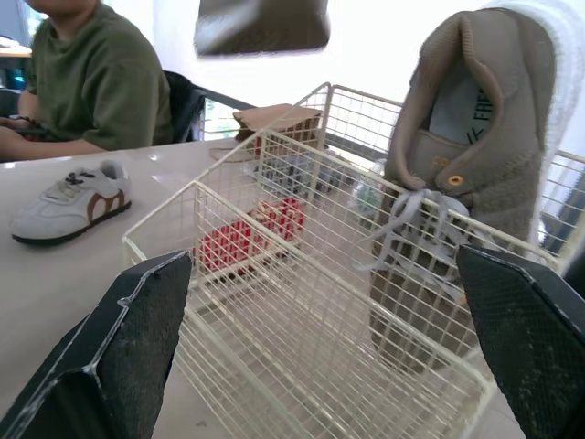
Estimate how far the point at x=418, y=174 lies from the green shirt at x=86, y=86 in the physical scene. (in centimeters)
89.0 centimeters
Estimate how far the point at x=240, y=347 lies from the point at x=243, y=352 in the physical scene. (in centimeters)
0.7 centimeters
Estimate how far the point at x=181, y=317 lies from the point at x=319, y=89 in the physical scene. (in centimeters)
31.1 centimeters
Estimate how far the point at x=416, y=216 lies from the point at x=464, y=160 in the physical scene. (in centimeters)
4.6 centimeters
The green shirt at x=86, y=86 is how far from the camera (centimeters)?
84.9 centimeters
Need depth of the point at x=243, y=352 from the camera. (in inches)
12.7 inches
